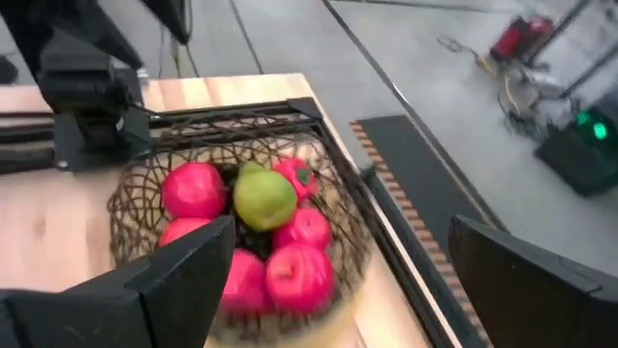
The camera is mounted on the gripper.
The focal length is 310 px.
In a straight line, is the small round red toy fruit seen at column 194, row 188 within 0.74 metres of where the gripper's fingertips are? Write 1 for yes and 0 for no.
1
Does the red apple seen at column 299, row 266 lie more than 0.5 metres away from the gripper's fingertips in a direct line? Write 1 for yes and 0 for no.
0
